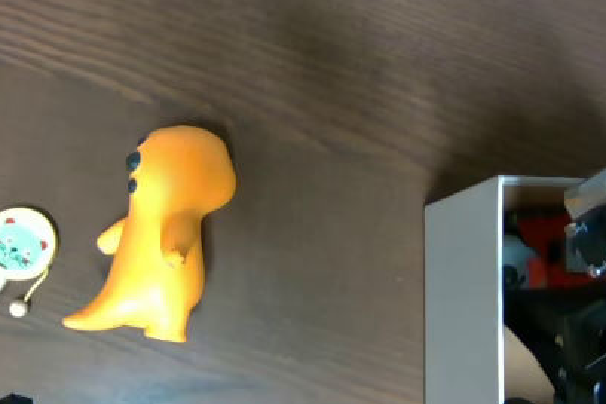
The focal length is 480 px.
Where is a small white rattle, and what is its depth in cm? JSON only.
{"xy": [3, 256], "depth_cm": 32.9}
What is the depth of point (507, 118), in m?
0.382
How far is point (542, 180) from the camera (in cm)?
26.9
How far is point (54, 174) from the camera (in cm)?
34.6
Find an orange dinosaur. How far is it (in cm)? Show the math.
Location: (158, 239)
Edge pixels: (126, 325), (199, 127)
Size in pixels = sqrt((199 - 126)^2 + (325 - 127)^2) = 211 px
Actual size: about 13.1 cm
Depth = focal length * actual size / size in pixels = 480 * 13.1 / 211 = 29.8 cm
